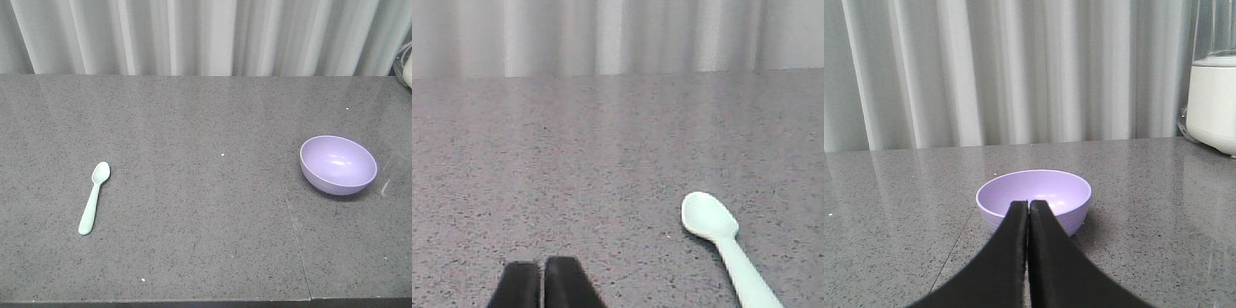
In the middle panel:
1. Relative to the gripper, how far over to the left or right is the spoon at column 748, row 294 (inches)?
4.2 in to the right
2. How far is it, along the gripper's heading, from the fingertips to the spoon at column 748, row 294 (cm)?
About 15.6 cm
